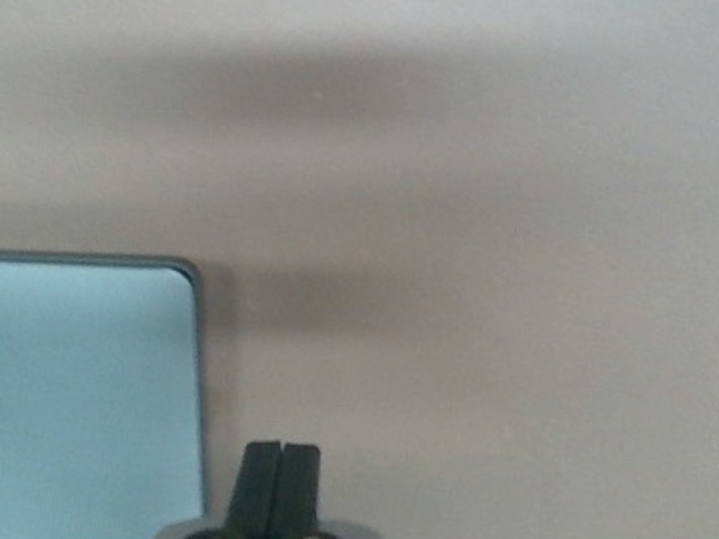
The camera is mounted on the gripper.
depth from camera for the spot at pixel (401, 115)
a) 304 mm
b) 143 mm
a)
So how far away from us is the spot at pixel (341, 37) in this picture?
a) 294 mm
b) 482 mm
a)
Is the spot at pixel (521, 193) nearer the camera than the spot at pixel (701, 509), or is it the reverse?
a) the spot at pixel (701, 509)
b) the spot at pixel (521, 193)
b)
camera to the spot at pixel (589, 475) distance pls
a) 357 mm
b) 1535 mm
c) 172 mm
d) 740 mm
a)
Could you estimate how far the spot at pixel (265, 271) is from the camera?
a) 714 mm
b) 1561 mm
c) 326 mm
c)
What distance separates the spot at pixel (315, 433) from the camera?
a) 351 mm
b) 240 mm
a)
